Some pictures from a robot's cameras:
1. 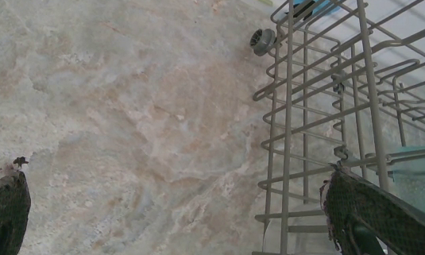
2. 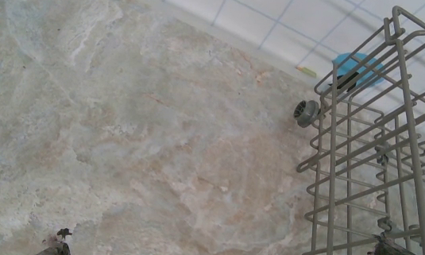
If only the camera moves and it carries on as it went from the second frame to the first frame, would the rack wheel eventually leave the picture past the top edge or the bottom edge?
the top edge
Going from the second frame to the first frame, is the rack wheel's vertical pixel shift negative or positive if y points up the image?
positive
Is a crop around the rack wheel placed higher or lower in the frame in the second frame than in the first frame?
lower
